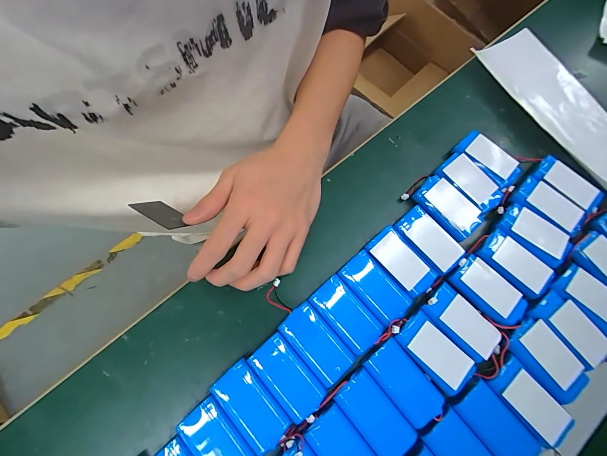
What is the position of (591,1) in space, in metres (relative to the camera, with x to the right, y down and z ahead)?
(0.407, -0.320, 0.416)

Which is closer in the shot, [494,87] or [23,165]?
[23,165]

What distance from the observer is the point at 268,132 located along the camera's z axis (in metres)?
0.351

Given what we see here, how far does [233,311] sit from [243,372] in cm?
5.4

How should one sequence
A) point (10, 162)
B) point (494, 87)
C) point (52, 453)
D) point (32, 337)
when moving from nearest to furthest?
point (10, 162)
point (52, 453)
point (494, 87)
point (32, 337)

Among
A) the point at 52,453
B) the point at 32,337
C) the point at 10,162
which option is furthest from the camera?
the point at 32,337

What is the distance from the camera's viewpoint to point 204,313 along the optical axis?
27.6cm

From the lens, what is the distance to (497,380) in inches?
9.87

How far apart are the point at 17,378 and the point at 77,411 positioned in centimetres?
91.2

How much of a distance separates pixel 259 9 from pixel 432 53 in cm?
83.3

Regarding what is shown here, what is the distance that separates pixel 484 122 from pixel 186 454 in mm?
457

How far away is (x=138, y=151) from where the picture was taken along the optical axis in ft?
0.903

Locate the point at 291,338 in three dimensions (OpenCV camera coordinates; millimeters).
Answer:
(-11, 98, 262)

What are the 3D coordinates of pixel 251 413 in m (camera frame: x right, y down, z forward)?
(-0.043, 0.153, 0.243)

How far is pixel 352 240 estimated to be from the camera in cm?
30.6

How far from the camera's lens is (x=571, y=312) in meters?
0.266

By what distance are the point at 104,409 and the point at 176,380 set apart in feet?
0.205

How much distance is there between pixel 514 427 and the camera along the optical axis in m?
0.242

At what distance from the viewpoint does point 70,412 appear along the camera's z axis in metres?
0.255

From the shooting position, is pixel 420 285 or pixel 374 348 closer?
pixel 374 348

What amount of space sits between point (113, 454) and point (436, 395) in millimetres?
273

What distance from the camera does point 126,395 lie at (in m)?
0.257

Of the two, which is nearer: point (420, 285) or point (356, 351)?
point (356, 351)
